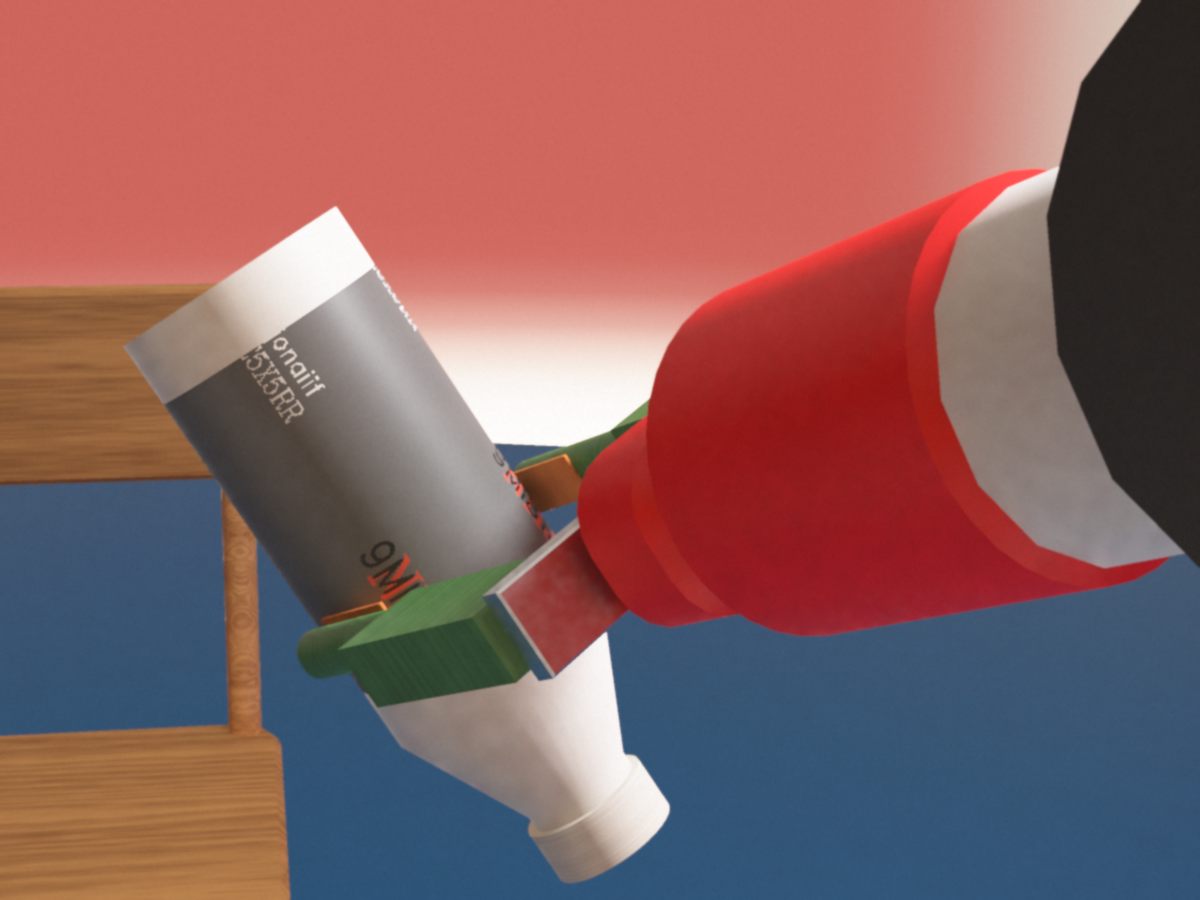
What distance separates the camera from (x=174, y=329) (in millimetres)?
431

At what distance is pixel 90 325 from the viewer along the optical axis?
1693 millimetres

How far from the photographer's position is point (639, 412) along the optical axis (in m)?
0.439

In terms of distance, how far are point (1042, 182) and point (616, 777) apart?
22.3 cm

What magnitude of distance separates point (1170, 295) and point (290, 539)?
251 mm

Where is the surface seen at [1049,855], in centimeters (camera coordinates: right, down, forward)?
(56.4, 50.8, 262.2)

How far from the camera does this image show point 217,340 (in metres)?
0.430

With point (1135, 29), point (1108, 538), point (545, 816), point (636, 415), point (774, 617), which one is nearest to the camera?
point (1135, 29)

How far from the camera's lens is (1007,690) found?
3147 millimetres

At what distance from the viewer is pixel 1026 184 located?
28.7 centimetres

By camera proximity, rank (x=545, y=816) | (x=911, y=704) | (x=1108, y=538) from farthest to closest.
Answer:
(x=911, y=704) > (x=545, y=816) > (x=1108, y=538)

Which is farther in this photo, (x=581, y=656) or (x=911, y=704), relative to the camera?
(x=911, y=704)

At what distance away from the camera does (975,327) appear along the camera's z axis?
0.275m

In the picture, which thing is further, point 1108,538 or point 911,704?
point 911,704

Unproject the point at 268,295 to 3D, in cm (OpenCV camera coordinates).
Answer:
(-6.8, -3.2, 43.0)

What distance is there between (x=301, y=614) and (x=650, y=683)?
62.6cm

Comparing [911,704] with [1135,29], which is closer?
[1135,29]

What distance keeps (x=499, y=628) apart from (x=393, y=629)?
36 millimetres

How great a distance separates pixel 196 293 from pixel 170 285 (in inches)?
0.95

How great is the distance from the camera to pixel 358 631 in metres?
0.420

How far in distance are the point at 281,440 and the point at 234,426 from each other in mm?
11

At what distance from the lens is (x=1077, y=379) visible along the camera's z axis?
0.800 ft

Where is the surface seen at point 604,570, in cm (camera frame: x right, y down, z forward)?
(0.1, 2.0, 35.5)
